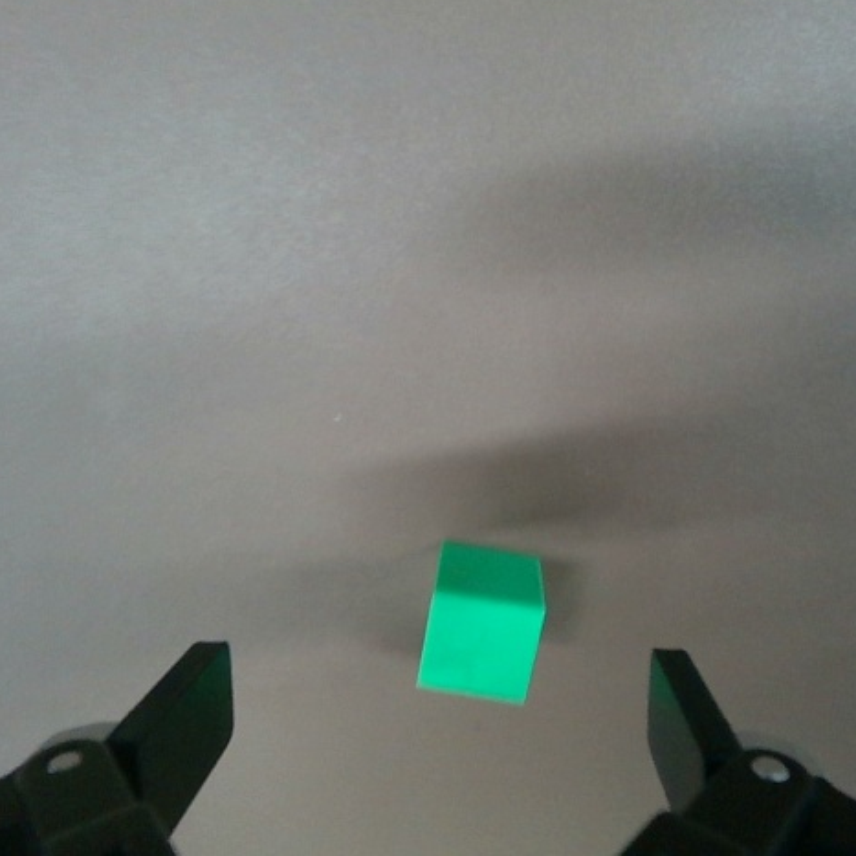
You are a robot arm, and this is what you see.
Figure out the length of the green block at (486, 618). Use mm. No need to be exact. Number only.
49
